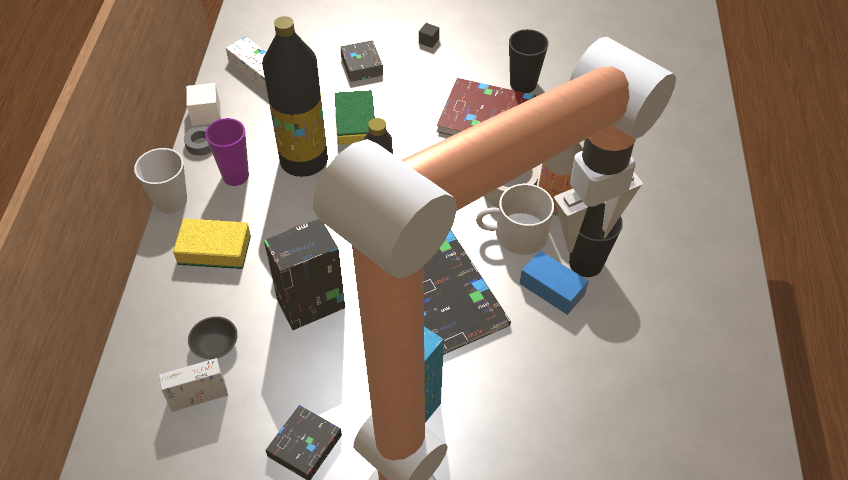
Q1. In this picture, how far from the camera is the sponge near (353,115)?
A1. 5.5 feet

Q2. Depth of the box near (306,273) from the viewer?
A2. 4.3 feet

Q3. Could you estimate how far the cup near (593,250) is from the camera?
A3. 4.6 feet

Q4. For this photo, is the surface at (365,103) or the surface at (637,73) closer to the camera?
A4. The surface at (637,73)

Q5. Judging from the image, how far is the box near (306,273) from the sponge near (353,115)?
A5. 1.5 feet

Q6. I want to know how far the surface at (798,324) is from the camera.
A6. 7.7 feet

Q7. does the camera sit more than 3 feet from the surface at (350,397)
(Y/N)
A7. Y

